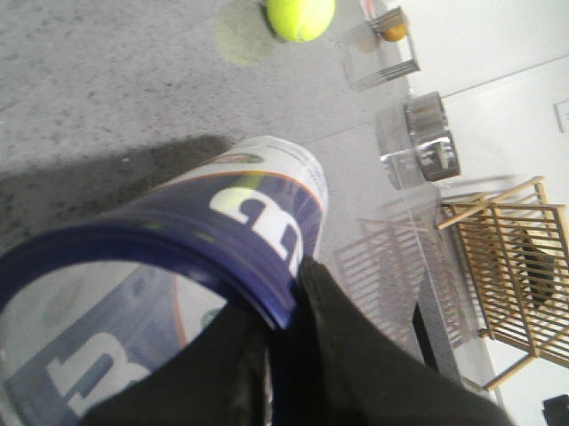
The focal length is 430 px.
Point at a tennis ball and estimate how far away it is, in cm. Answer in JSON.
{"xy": [297, 19], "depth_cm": 41.3}
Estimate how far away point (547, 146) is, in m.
1.207
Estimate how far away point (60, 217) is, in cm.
18.0
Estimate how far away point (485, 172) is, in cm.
128.5
